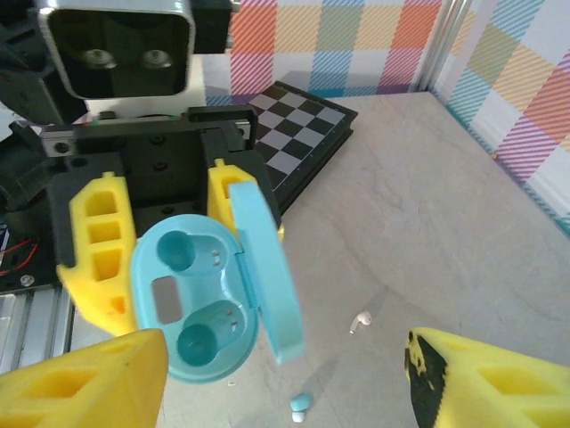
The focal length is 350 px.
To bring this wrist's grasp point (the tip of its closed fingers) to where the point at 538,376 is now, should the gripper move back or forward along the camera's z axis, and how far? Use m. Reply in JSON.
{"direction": "back", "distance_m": 0.026}

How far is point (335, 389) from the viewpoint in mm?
371

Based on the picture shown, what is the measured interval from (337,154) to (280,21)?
278mm

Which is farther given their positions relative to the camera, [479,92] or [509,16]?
[479,92]

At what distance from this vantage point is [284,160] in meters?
0.538

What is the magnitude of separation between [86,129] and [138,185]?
33 millimetres

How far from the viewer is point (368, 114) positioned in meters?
0.718

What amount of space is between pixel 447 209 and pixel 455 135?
21.9 cm

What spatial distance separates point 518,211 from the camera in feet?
1.874

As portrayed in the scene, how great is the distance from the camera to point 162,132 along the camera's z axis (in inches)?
6.16

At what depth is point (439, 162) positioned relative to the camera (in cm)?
63.6

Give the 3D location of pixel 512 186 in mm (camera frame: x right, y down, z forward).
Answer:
(408, -50, 611)

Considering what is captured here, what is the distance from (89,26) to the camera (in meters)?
0.112

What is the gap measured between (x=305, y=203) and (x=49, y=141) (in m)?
0.419

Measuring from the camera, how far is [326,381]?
0.376m

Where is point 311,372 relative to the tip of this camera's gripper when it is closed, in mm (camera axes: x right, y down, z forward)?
(32, 136, 287)

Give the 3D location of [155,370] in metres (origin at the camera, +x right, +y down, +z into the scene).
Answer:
(-0.031, 0.038, 0.086)

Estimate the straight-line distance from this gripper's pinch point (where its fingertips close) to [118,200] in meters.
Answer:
0.083

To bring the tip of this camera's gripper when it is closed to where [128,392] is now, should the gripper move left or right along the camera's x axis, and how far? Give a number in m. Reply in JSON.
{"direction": "left", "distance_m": 0.033}

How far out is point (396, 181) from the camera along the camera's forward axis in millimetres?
593

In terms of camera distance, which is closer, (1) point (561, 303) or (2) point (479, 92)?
(1) point (561, 303)

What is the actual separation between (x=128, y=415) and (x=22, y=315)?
421mm

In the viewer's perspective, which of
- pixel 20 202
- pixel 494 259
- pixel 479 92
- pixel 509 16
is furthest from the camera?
pixel 479 92

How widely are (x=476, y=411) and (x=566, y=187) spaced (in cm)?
66.6

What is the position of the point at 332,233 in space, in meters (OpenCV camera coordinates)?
(0.075, 0.026, 0.508)

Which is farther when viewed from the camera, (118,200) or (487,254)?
(487,254)

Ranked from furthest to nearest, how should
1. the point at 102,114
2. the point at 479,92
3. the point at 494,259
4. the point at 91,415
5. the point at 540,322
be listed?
the point at 479,92
the point at 494,259
the point at 540,322
the point at 102,114
the point at 91,415
